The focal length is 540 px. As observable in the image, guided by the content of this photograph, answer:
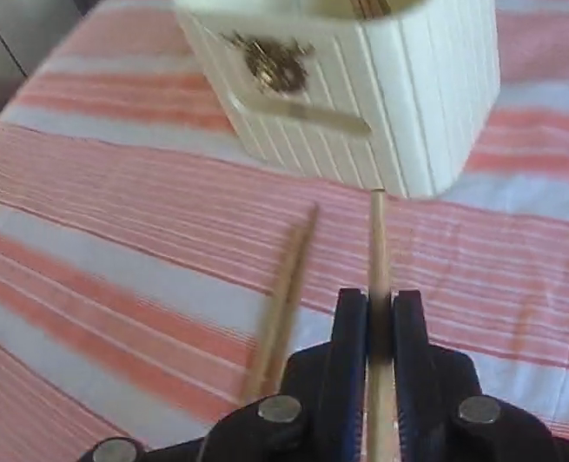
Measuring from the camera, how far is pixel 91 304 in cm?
34.0

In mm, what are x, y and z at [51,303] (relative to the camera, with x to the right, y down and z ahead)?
(-166, 55, 353)

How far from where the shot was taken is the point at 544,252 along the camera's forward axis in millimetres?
256

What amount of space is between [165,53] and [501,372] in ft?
1.349

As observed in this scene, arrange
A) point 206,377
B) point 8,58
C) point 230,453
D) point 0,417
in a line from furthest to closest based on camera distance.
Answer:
point 8,58 > point 0,417 > point 206,377 > point 230,453

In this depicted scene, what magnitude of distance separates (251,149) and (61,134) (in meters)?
0.222

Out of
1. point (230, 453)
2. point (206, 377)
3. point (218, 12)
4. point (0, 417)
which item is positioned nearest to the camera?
point (230, 453)

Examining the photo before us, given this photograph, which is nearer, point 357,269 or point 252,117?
point 357,269

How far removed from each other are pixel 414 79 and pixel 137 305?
0.214 m

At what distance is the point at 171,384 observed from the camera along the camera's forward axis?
287mm

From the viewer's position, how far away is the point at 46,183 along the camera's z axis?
43.6 cm

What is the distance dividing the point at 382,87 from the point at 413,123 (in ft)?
0.095

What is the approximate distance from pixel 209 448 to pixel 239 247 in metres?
0.256

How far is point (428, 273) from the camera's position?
0.274 metres

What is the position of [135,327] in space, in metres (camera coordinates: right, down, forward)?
(-0.093, 0.061, 0.318)

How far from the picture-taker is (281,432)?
74 mm

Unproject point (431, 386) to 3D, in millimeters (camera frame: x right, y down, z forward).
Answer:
(23, 26, 82)

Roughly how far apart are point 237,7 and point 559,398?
294 millimetres

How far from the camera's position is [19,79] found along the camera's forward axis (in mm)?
1385

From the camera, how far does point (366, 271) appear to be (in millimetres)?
289

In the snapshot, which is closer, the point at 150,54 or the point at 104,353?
the point at 104,353

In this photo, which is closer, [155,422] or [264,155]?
[155,422]

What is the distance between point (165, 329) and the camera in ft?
1.019
